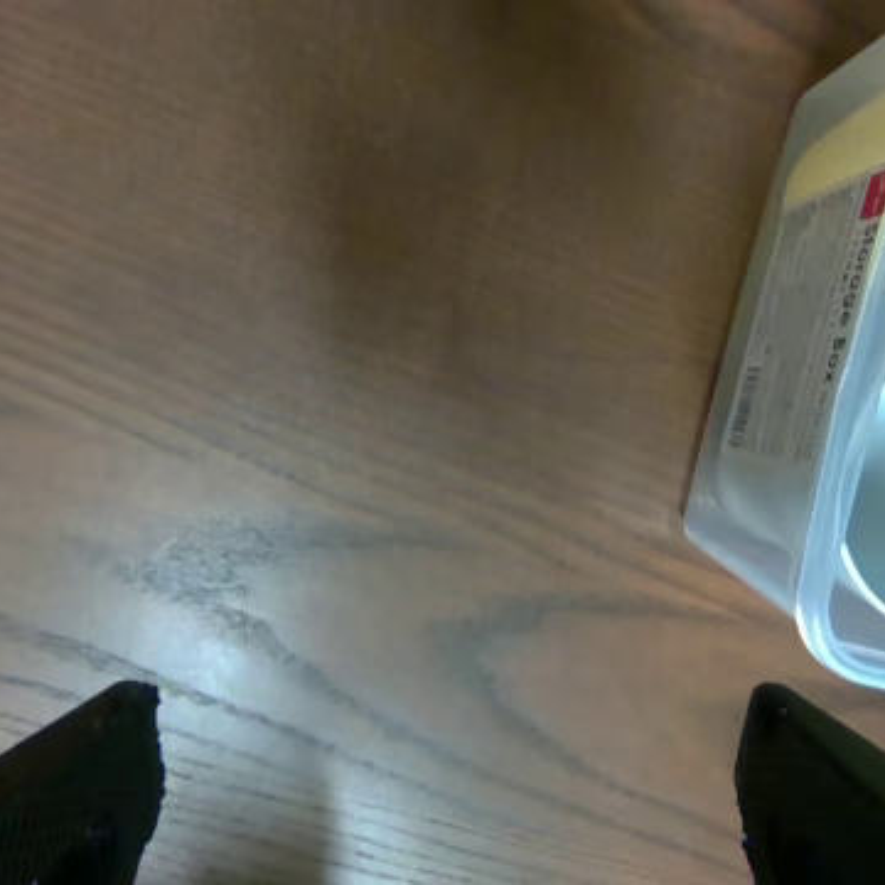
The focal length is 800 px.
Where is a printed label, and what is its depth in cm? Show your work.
Pixel: (812, 293)
Endpoints: (768, 456), (840, 188)
Size in the image = √((840 - 768)² + (456 - 188)²) = 278 px
Actual size ≈ 7.6 cm
Depth = focal length · actual size / size in the image = 800 · 7.6 / 278 = 21.9 cm
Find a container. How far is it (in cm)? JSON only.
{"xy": [812, 384], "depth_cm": 20.6}
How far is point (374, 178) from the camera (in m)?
0.259
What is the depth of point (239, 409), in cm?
26.1
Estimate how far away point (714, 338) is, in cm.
28.0
